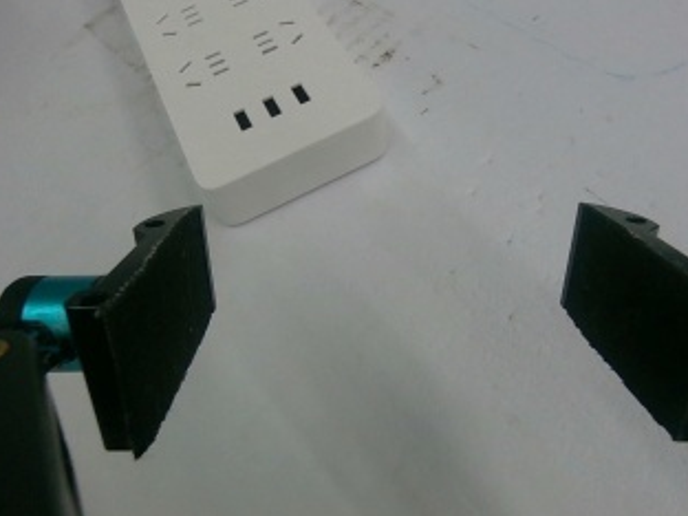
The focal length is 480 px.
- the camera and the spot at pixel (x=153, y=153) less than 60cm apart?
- yes
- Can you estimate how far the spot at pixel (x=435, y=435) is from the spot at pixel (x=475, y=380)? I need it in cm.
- 2.5cm
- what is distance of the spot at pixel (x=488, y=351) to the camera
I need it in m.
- 0.180m
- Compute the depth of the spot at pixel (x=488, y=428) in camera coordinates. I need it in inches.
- 6.6in
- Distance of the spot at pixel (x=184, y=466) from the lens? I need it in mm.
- 173mm
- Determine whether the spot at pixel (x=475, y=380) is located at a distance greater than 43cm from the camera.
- no
